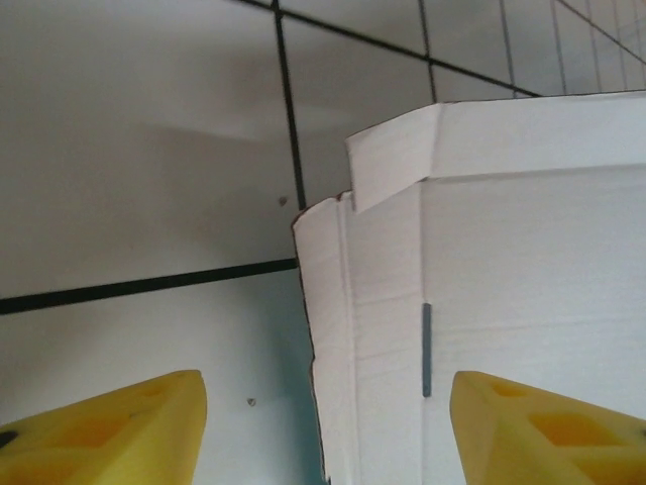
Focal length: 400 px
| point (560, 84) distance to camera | 34.0 cm |
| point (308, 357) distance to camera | 15.1 cm |
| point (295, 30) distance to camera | 16.2 cm |
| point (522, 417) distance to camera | 6.8 cm |
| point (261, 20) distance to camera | 15.2 cm |
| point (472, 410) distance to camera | 8.1 cm |
